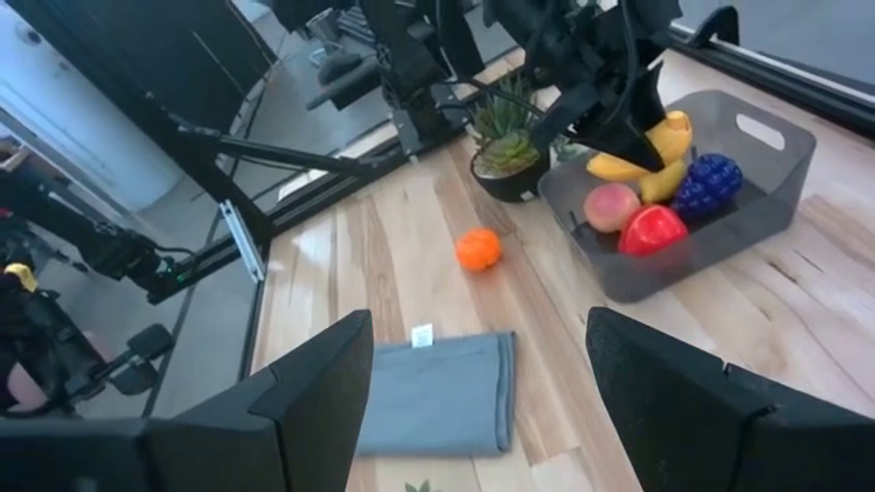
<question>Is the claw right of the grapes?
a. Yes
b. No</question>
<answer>b</answer>
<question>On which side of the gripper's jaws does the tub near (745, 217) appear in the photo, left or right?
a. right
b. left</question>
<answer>a</answer>
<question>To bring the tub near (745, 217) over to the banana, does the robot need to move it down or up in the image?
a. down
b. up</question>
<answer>b</answer>
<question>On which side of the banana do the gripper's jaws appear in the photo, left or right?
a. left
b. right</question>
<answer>a</answer>
